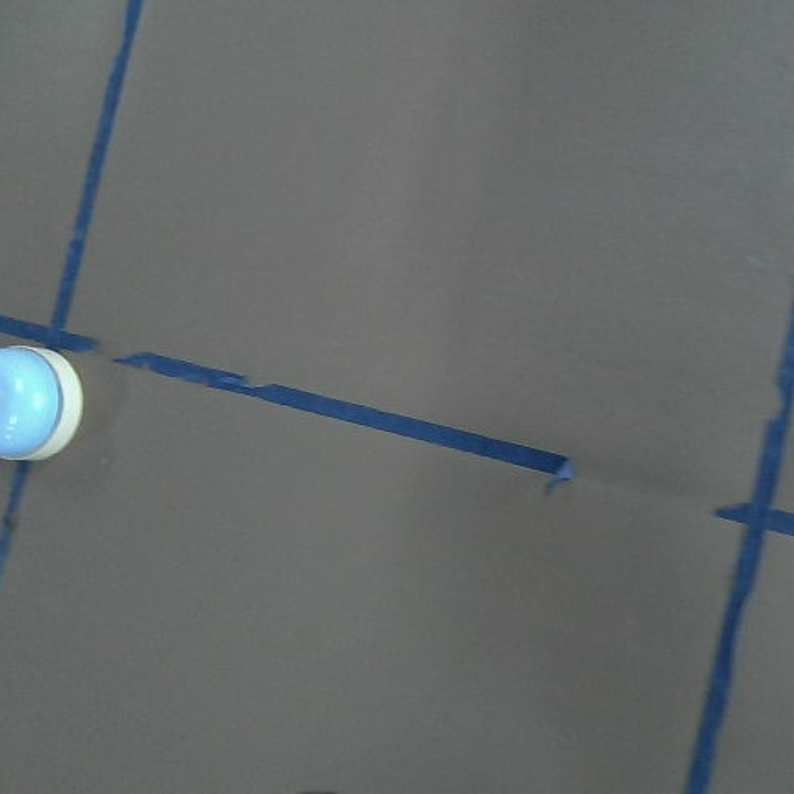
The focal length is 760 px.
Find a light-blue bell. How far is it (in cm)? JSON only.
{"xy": [22, 389], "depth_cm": 40.2}
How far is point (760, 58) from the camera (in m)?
0.372
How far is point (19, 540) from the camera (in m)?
0.433
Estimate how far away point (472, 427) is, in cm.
38.7
